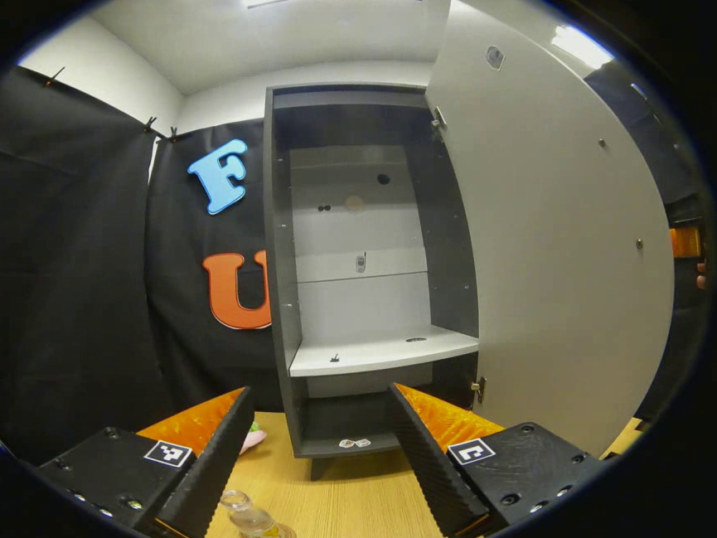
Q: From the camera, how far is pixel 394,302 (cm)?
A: 67.1
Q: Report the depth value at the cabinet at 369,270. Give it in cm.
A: 66.2
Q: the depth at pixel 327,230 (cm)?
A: 66.1
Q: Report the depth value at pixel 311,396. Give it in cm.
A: 60.9
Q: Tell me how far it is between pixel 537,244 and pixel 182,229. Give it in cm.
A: 103.9
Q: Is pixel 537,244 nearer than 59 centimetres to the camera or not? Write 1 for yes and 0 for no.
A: 1
